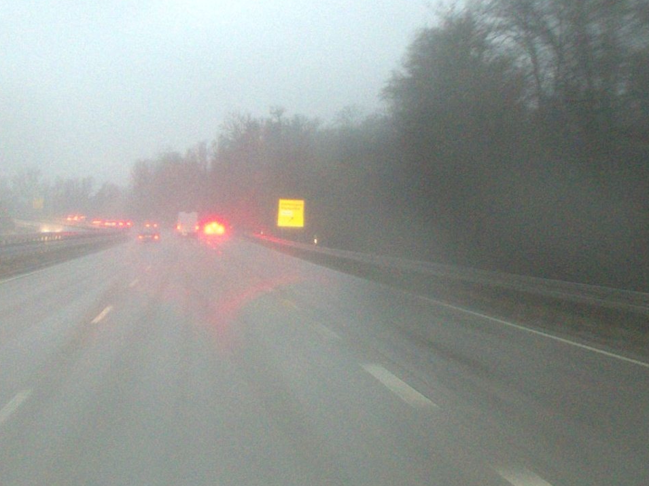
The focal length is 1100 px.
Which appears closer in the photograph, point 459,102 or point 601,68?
point 601,68

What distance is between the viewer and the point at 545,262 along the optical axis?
33769 mm

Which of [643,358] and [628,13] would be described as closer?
[643,358]

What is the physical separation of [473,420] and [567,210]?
21.9 meters

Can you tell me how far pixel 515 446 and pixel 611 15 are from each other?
1758 centimetres

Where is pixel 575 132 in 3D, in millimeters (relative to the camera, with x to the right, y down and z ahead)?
(6661, -2830, 29992)

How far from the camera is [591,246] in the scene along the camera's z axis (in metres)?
30.3

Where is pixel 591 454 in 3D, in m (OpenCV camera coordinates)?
(1.89, 1.44, 8.06)

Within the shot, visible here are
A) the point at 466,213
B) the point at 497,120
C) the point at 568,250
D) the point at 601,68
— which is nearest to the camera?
the point at 601,68

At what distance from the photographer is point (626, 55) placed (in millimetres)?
25223

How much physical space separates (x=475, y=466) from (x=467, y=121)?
1241 inches

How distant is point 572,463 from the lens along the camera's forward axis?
765cm

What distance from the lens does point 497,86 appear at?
3787cm

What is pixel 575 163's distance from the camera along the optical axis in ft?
99.1

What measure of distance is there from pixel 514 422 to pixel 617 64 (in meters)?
17.8

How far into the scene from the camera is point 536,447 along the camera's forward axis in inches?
320

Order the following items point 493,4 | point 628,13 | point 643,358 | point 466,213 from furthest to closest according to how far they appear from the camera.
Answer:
point 466,213
point 493,4
point 628,13
point 643,358

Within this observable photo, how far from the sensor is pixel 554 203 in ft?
100

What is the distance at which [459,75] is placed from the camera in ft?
126

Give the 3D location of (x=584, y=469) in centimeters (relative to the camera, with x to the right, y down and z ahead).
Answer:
(172, 144, 754)

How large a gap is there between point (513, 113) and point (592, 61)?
17.0ft

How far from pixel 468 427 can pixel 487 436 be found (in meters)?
0.43

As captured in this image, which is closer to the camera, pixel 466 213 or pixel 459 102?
pixel 459 102
